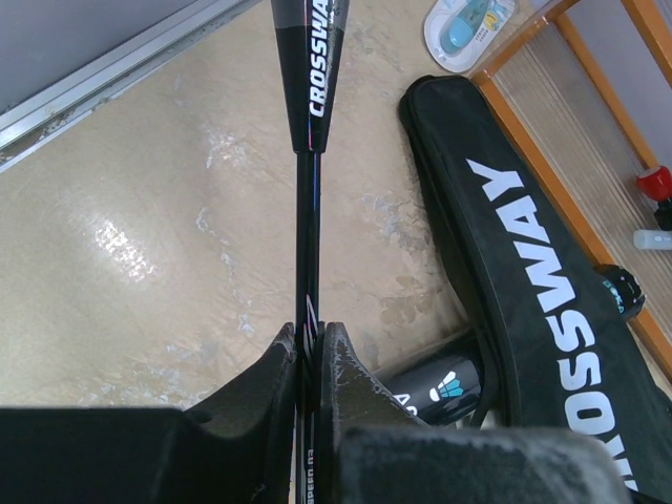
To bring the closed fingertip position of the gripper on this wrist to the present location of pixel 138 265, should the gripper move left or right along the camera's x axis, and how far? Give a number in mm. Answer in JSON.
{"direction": "left", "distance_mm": 138}

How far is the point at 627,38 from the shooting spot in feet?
1.632

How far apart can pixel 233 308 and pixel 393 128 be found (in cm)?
22.6

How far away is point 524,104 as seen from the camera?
0.509m

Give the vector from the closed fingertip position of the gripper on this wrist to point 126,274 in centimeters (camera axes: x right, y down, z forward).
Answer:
(-14.5, -1.0, 17.6)

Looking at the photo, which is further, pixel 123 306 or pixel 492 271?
pixel 492 271

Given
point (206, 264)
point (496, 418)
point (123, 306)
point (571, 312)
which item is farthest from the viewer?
point (571, 312)

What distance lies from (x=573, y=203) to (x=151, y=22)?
1.500ft

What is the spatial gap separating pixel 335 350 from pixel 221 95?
0.309m

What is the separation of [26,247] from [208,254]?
0.388 feet

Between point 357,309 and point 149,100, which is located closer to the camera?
point 149,100

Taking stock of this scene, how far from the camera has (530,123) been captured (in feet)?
1.675

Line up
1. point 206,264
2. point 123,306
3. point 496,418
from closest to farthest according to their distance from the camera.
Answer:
point 123,306
point 206,264
point 496,418

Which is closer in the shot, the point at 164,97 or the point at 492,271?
the point at 164,97

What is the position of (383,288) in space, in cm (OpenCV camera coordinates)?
(4.4, 3.3, 41.0)

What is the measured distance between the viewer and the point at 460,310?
44.3 cm

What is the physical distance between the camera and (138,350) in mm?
322

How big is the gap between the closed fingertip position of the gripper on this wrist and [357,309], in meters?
0.251

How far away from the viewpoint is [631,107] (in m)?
0.553

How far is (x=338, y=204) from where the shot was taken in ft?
1.315

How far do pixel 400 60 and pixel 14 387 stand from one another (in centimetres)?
41.9

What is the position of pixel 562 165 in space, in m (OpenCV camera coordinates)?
(0.266, -0.102, 0.523)

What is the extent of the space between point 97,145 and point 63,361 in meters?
0.152

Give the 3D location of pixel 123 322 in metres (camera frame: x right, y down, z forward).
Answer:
(-0.150, 0.050, 0.320)

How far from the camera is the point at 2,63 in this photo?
296mm

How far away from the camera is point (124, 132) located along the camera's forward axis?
0.334m

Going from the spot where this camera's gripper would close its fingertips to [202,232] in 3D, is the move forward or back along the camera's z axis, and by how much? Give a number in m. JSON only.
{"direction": "forward", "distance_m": 0.201}
